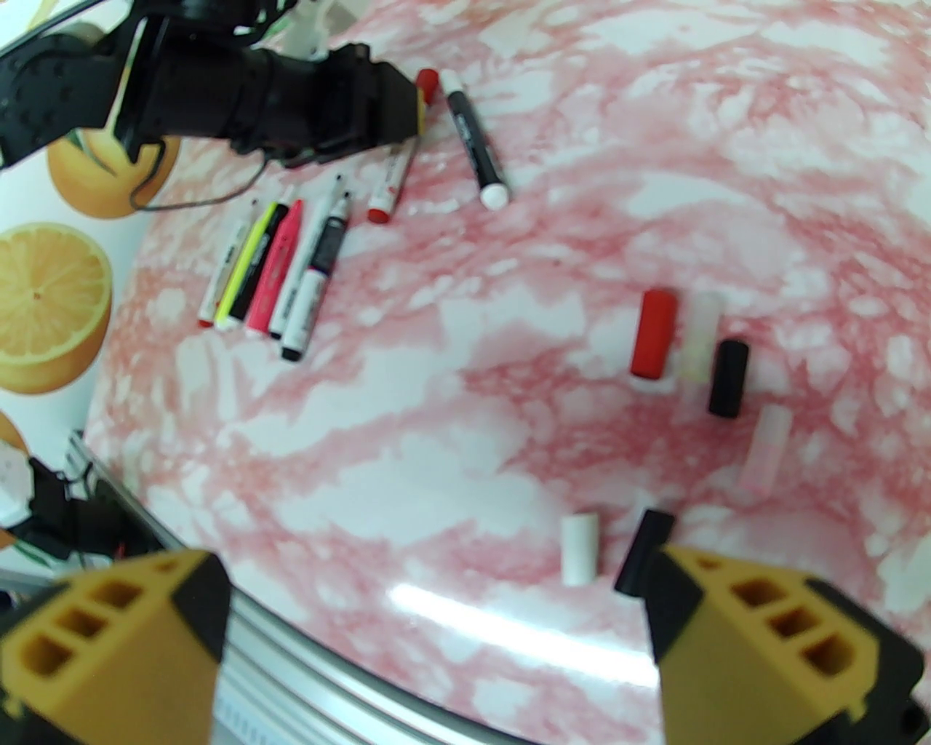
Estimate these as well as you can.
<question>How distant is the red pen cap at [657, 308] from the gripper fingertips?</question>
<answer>~157 millimetres.</answer>
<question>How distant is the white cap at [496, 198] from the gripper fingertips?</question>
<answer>~227 millimetres.</answer>
